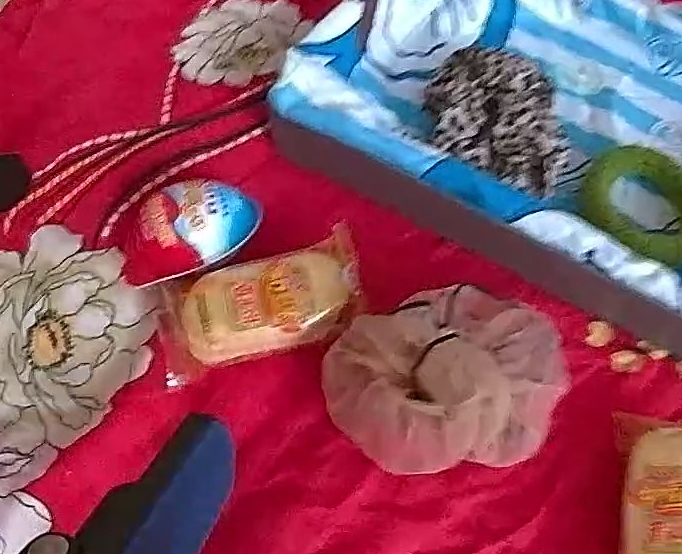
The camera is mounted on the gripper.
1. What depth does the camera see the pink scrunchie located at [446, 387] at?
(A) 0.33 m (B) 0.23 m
B
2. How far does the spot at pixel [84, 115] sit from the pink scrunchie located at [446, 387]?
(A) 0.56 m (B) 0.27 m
B
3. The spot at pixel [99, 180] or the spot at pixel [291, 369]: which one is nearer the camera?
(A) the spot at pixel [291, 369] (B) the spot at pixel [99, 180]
A
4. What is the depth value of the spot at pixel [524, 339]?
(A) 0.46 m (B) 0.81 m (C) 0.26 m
C
